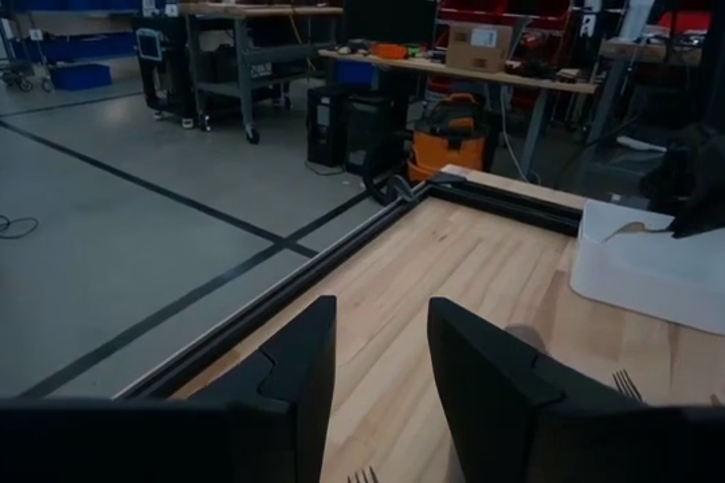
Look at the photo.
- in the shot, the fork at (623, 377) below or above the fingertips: below
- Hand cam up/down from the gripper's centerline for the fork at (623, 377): down
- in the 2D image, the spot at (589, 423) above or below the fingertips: below
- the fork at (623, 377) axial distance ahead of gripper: 27.0 cm
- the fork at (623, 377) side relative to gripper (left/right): right
